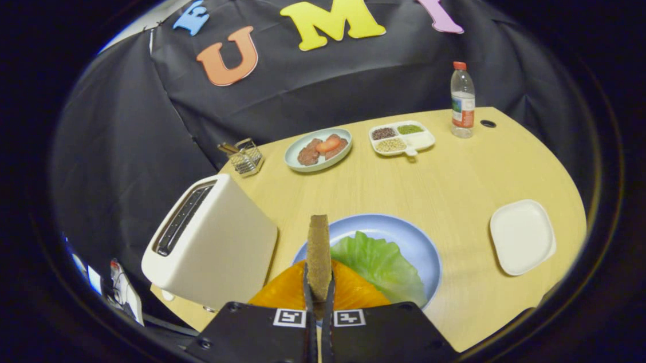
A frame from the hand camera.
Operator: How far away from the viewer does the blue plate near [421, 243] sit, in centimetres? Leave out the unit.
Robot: 20.2
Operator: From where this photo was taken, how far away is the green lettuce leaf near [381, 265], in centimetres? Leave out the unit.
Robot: 18.9
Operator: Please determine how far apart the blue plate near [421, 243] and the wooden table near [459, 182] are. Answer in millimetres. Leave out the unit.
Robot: 170
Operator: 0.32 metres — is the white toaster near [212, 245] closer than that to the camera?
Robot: Yes
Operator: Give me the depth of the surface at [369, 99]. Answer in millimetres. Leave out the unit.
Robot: 629
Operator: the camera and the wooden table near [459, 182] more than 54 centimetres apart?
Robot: No
